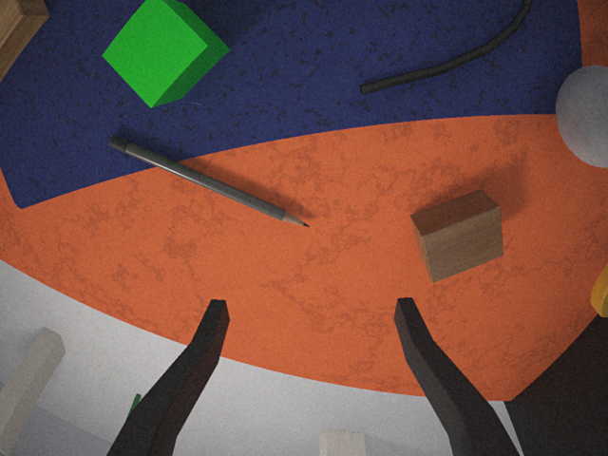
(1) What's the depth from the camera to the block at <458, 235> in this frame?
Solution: Around 7.0 inches.
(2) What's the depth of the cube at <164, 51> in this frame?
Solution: Around 4.7 inches.
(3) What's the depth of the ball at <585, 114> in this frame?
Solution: Around 4.7 inches.
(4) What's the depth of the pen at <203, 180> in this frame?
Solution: Around 7.4 inches.
